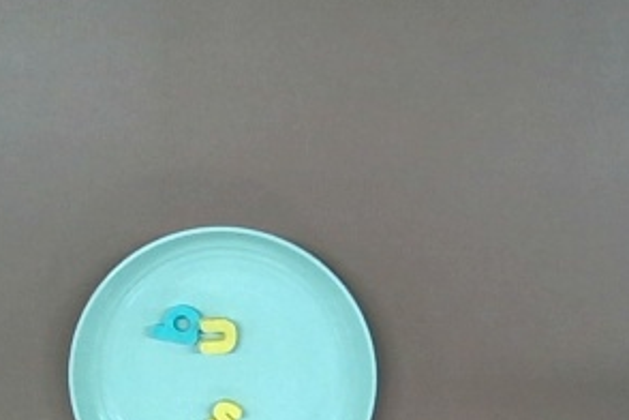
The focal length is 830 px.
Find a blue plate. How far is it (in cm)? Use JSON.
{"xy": [300, 380], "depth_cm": 55.5}
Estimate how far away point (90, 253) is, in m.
0.545
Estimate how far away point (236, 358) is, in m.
0.553
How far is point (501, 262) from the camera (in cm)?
55.0
